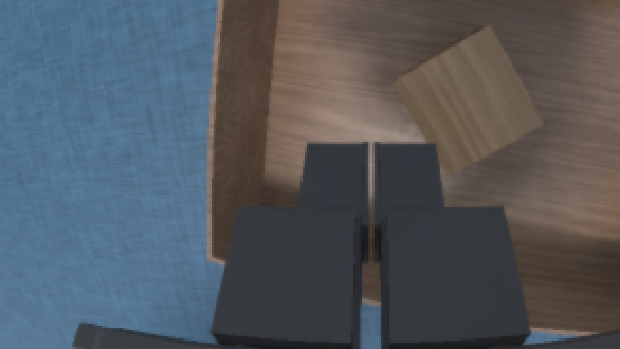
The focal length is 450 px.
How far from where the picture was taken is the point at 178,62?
0.747ft

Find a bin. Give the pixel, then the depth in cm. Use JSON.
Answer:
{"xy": [580, 62], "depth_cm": 16.3}

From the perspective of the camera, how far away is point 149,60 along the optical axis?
0.233m

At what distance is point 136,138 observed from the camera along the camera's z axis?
0.830 ft

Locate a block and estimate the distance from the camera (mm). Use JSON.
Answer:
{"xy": [468, 100], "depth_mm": 147}

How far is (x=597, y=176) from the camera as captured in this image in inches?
6.93

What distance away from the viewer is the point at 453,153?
0.507 ft

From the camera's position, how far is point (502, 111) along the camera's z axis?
144mm

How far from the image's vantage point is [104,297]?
1.027 feet

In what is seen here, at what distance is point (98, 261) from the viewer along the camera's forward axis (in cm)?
30.1
